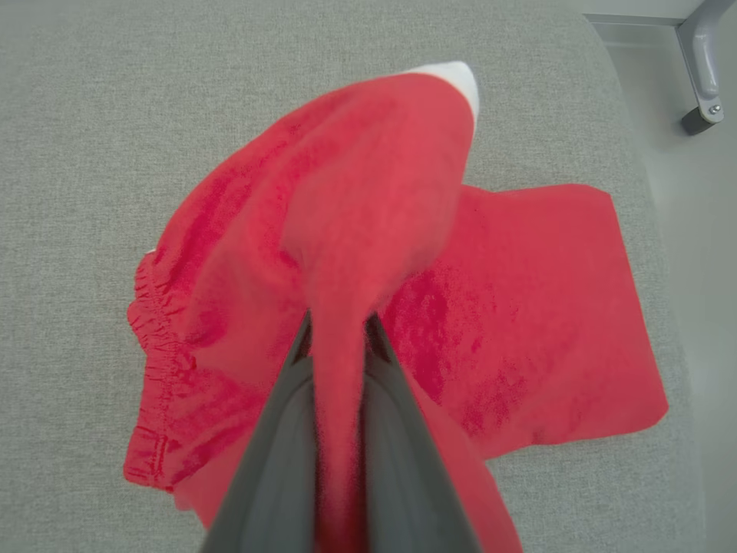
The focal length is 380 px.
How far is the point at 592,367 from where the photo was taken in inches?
9.19

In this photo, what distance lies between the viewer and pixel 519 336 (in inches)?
8.93

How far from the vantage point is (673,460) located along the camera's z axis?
25.7 cm

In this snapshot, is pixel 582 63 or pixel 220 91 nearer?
pixel 220 91

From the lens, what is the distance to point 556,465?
24.3cm

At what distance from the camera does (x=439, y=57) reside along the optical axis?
0.296m

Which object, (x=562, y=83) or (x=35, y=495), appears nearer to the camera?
(x=35, y=495)

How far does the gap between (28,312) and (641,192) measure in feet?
1.370

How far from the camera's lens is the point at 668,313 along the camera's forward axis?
27.3 cm

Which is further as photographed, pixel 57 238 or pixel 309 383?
pixel 57 238

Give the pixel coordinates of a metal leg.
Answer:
[702,69]

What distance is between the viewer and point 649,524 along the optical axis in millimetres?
248

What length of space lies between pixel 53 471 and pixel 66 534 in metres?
0.036

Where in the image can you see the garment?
(326, 230)

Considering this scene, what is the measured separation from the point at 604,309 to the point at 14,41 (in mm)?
458

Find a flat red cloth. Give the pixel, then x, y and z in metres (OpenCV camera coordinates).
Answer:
(525, 308), at (0.089, 0.019, 0.231)

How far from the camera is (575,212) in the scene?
256 mm

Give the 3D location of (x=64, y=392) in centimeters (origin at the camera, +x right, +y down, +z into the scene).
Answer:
(-17.8, 6.9, 20.0)

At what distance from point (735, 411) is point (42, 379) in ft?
2.589

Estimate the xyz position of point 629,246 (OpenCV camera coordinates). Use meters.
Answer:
(0.177, -0.021, 0.279)
